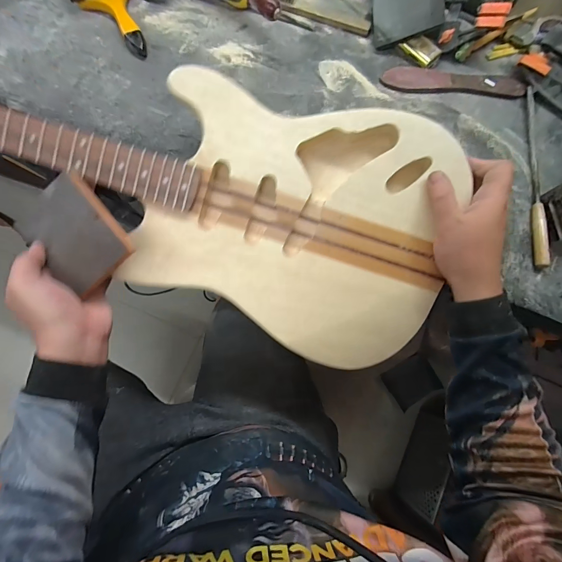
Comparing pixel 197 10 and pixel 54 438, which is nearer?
pixel 54 438

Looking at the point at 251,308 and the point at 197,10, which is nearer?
the point at 251,308

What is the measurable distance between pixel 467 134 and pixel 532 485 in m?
0.458

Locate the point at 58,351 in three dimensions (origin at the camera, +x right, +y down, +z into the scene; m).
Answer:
(-0.231, 0.073, 0.317)

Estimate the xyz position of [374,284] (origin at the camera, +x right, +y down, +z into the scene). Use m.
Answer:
(0.116, 0.004, 0.378)

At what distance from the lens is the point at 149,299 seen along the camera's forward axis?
126.2cm

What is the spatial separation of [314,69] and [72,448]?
596 millimetres

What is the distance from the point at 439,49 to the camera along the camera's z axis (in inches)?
18.78

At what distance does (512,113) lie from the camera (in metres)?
0.474

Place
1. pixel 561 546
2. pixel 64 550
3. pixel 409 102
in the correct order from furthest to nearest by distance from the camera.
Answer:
pixel 409 102
pixel 64 550
pixel 561 546

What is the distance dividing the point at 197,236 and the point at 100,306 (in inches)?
5.66

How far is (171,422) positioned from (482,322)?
48.1 centimetres

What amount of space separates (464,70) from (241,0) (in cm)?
37.6

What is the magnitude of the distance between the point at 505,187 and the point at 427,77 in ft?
0.851

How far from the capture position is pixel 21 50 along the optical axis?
0.473 m

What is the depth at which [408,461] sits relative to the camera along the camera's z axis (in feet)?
3.086

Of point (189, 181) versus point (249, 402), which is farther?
point (249, 402)

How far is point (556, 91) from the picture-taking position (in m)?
0.463

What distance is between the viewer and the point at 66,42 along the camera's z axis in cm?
48.0

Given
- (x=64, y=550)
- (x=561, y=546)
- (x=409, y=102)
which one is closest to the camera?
(x=561, y=546)

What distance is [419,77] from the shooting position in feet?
1.561

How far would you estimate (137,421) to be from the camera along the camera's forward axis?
0.530 meters

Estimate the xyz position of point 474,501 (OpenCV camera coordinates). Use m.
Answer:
(0.212, 0.242, 0.334)
